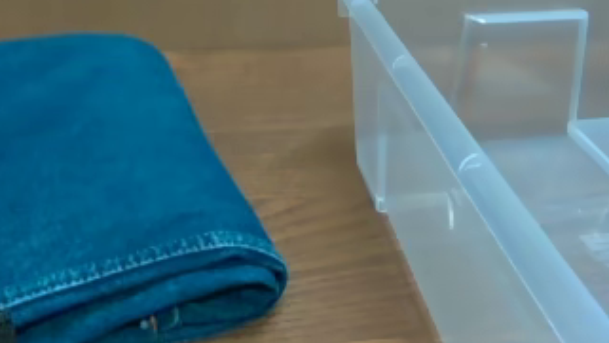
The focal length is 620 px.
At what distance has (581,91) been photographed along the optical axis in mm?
460

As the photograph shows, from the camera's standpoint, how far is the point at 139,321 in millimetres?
289

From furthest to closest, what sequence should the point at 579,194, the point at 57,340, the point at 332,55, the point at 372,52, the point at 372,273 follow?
the point at 332,55 > the point at 579,194 > the point at 372,273 > the point at 372,52 > the point at 57,340

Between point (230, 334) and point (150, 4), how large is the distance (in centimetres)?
37.4

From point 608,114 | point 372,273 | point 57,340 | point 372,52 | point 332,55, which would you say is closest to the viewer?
point 57,340

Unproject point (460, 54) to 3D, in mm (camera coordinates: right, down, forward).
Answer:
(111, -84, 433)

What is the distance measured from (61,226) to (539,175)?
0.300 m

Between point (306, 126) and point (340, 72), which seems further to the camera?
point (340, 72)

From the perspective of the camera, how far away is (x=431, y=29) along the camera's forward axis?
0.420m

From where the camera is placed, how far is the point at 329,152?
451 mm

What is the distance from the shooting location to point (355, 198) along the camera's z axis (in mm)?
405

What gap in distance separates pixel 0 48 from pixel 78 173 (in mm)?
182

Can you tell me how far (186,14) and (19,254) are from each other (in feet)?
1.177

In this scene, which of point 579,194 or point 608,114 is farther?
point 608,114

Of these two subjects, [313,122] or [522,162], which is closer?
[522,162]

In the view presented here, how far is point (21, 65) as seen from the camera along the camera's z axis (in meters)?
0.428

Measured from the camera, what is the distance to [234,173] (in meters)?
0.426

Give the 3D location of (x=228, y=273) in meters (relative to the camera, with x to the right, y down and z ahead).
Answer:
(-0.035, 0.047, 0.292)

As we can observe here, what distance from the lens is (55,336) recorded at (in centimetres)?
27.4

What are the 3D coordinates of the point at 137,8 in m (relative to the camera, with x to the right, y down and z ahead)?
(-0.159, -0.156, 0.578)

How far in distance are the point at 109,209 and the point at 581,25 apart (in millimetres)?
348

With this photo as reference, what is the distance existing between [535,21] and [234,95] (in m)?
0.247

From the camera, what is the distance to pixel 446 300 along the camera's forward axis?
29.4 cm
